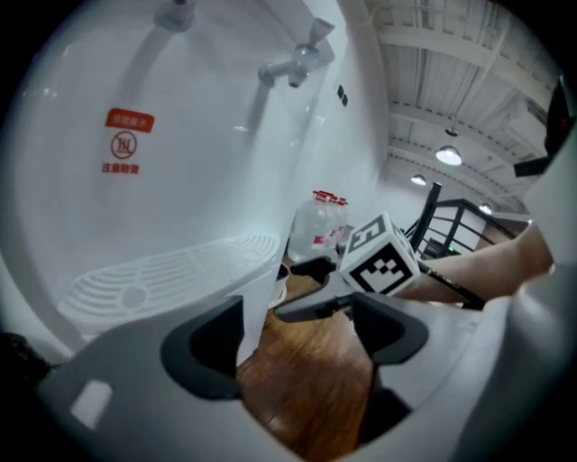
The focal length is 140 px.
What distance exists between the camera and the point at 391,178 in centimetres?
390.6

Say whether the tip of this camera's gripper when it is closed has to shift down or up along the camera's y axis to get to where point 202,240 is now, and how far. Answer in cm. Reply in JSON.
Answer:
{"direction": "up", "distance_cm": 4.2}

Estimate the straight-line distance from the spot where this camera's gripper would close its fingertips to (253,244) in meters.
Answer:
0.082

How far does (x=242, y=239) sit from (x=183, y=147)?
114mm

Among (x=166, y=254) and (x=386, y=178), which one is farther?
(x=386, y=178)

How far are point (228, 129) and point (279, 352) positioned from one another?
0.574 m

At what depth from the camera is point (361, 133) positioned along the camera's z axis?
1358 millimetres

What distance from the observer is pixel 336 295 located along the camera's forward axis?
14.8 centimetres

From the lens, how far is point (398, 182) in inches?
150.97

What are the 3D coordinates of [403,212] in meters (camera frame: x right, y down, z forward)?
(3.803, -0.585, 3.852)

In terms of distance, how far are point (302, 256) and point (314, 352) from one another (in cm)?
56.2

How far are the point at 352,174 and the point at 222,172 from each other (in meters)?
1.848

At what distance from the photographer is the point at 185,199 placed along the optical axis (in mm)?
97

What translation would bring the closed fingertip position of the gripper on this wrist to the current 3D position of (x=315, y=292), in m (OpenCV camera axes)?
(0.022, 0.029, 0.055)

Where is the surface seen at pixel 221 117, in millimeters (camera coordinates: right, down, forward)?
(-61, -96, 89)

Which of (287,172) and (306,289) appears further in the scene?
(306,289)

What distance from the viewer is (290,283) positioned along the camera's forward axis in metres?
0.701

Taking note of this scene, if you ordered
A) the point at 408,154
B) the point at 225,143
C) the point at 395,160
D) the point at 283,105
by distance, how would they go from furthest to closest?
the point at 395,160, the point at 408,154, the point at 283,105, the point at 225,143

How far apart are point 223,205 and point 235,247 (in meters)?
0.047

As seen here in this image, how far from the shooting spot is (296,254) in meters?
0.897

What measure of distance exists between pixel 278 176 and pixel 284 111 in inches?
3.19

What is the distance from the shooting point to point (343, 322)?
21.33 inches

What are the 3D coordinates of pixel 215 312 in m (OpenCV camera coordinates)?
(-0.049, 0.053, 0.072)

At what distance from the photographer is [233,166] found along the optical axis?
122mm

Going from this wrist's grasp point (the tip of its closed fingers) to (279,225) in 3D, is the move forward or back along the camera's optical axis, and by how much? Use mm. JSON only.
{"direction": "forward", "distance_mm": 84}

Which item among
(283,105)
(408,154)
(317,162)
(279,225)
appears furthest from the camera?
(408,154)

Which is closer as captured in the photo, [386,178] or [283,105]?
[283,105]
